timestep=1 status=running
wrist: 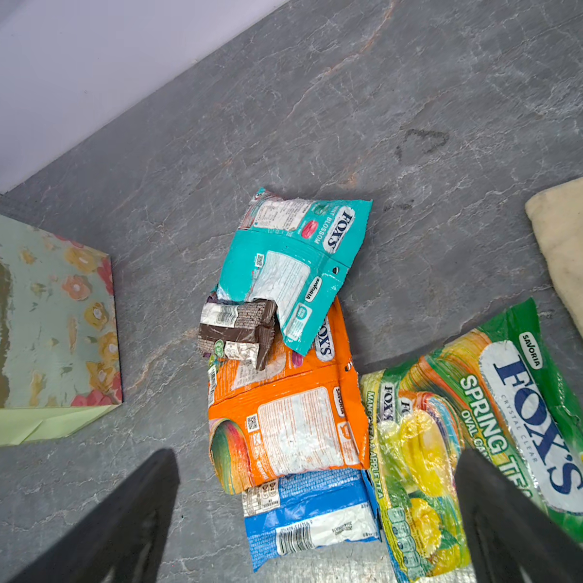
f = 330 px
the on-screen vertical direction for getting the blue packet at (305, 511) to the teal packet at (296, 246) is up
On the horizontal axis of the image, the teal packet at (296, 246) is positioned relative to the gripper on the left.
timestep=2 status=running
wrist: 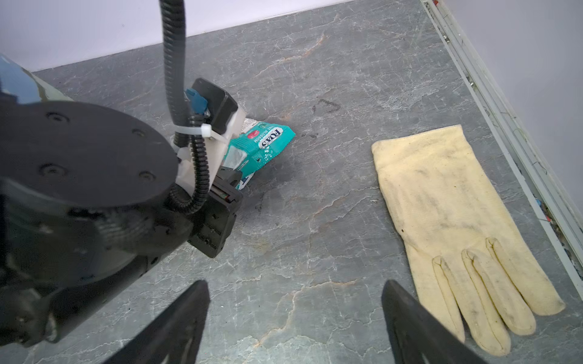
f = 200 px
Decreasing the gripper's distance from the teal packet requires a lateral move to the left.
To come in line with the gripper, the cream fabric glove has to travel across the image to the left.
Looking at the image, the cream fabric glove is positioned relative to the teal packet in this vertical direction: down.
